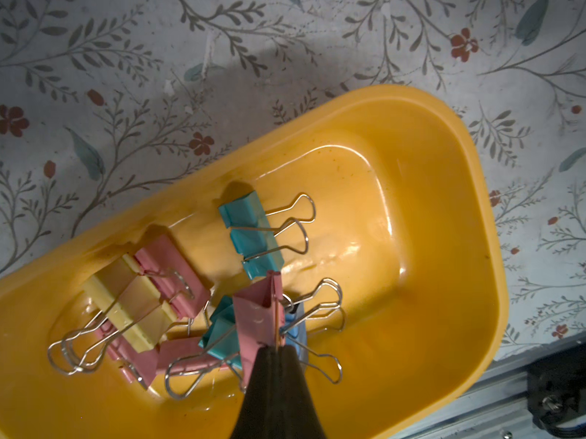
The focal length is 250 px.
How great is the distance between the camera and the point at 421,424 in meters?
0.244

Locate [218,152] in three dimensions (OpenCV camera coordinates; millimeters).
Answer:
(-47, -40, 153)

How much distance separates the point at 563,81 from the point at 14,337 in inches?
14.34

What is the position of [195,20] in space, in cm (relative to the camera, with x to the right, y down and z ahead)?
(-5.6, -10.6, 13.5)

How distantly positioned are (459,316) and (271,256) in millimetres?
119

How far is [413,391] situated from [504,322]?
0.201ft

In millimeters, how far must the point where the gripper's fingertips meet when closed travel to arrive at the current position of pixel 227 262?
84

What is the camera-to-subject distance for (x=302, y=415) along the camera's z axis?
63 millimetres

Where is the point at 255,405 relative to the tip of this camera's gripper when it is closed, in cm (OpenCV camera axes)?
(-0.2, -0.4, -3.0)

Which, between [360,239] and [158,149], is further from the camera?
[360,239]

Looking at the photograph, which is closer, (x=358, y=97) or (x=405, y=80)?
(x=358, y=97)

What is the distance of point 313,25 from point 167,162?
118mm

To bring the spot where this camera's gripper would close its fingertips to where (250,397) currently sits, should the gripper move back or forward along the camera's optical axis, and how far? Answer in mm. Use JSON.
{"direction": "back", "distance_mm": 27}

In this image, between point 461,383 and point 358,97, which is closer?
point 358,97

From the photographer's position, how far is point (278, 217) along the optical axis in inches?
6.54

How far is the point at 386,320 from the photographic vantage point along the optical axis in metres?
0.193

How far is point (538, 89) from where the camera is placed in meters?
0.188

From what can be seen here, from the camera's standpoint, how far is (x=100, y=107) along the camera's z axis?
0.439 ft

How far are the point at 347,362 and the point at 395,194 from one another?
11.5 cm

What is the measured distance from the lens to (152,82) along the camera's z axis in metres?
0.137

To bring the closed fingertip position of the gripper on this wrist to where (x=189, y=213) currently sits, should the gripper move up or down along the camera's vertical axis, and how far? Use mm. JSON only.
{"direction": "up", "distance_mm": 54}

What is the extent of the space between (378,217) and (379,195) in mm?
15

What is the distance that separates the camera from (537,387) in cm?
24.7

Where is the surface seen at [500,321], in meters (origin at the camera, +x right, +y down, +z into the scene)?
(0.107, 0.050, 0.138)

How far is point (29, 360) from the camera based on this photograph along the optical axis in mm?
114
